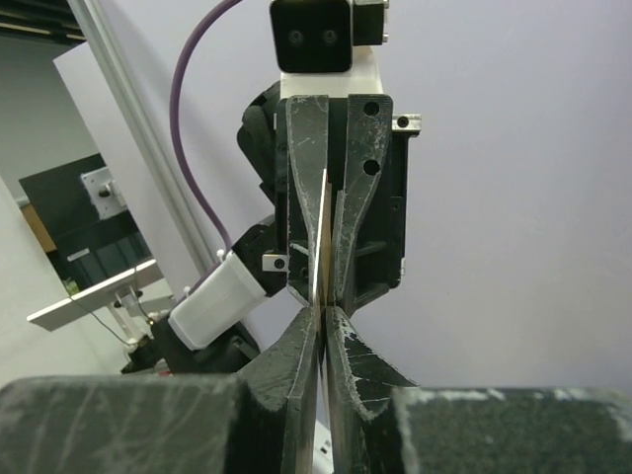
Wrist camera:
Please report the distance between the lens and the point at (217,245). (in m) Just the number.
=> 0.764
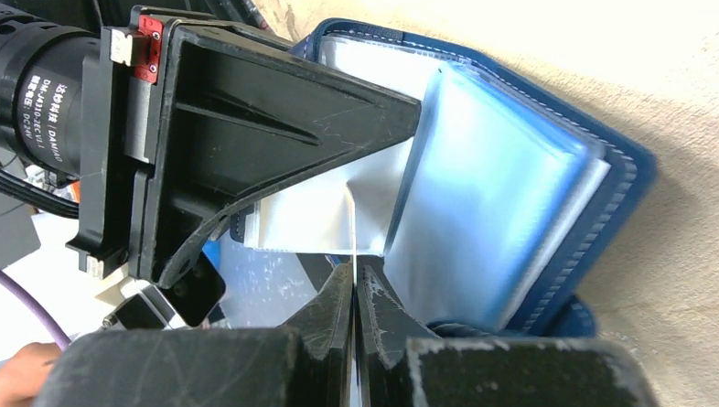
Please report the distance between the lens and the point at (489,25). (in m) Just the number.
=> 0.131
